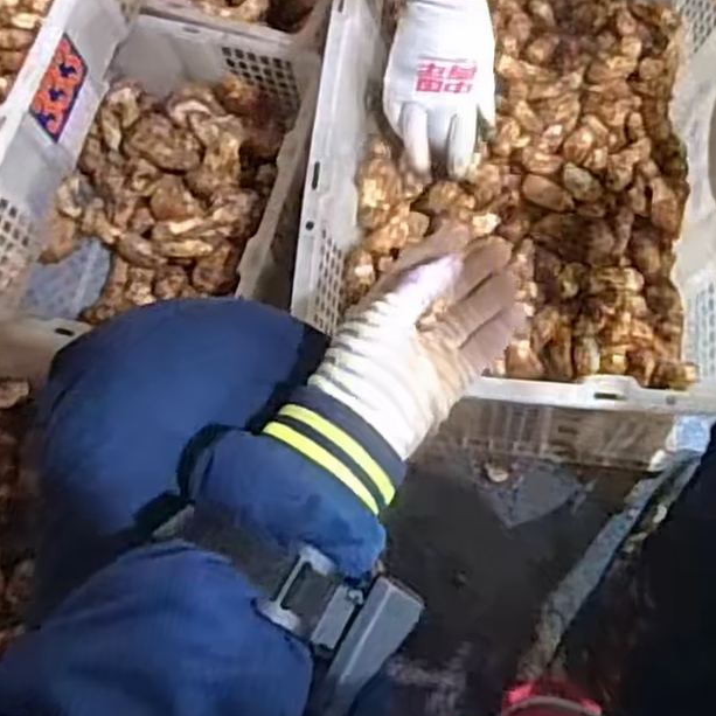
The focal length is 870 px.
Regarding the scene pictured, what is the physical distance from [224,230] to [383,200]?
0.838ft

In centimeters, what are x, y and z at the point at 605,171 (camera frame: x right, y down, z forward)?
(23.7, -17.8, 79.5)

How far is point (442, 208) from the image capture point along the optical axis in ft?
2.54

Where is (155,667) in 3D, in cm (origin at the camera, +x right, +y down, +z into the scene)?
(-8.2, 12.4, 40.1)

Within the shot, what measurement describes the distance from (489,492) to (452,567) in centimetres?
8.4

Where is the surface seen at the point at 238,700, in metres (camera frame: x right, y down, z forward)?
(-0.047, 0.138, 0.404)

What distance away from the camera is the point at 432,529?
95.2cm

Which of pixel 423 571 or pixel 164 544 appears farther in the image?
pixel 423 571

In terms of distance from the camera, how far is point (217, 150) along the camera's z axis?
98.5 cm

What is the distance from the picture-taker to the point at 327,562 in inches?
17.46

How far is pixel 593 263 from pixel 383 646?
1.446 ft

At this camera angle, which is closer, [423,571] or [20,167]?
[20,167]

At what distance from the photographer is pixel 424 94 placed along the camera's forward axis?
715mm

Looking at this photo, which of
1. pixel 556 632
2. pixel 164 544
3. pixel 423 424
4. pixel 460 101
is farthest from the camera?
pixel 556 632

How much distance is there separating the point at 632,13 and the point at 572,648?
64.2 cm

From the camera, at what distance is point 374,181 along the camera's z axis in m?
0.74

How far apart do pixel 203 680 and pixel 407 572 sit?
1.859 feet

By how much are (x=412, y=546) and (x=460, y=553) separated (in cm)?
5.0

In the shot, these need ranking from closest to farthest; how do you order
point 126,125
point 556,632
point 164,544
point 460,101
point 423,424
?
point 164,544 → point 423,424 → point 460,101 → point 556,632 → point 126,125

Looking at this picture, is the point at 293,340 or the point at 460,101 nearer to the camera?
the point at 293,340

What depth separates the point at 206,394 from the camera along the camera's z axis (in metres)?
0.51

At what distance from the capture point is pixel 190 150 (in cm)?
101.2

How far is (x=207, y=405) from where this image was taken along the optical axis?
51.1 cm
